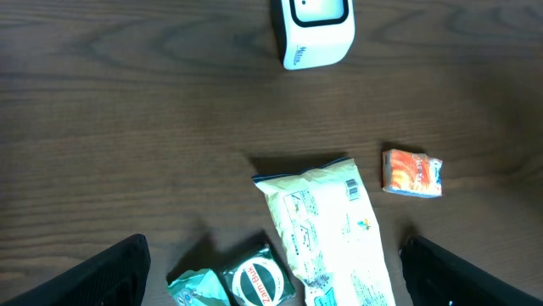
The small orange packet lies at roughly 34.1 centimetres from the camera.
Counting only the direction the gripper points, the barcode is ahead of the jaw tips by 18.8 centimetres.
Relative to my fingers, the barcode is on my right.
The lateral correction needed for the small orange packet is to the right.
